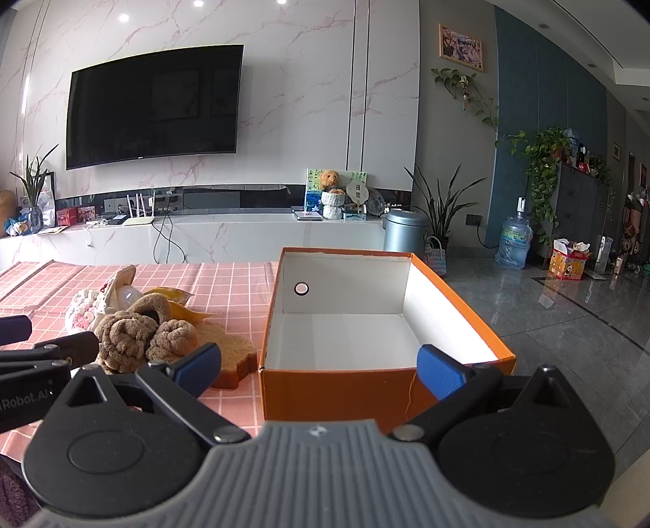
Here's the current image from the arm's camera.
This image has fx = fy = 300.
* **distance camera to the slipper near (134,339):** 28 cm
* **point (502,169) vs point (145,200) nearer:** point (145,200)
* **point (502,169)–the slipper near (134,339) distance:** 259 cm
